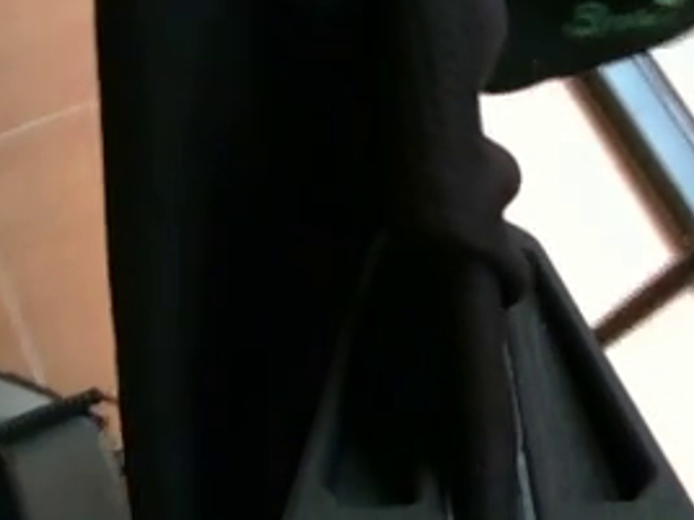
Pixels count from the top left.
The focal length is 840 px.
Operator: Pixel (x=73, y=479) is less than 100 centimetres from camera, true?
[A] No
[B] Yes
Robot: [B] Yes
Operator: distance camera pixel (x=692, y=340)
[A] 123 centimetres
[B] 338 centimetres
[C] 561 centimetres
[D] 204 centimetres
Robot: [A] 123 centimetres
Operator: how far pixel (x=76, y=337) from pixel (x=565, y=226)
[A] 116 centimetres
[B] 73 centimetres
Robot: [B] 73 centimetres
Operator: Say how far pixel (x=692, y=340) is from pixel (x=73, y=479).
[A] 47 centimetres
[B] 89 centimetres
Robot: [B] 89 centimetres
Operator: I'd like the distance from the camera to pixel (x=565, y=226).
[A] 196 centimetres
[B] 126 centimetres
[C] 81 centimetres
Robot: [B] 126 centimetres
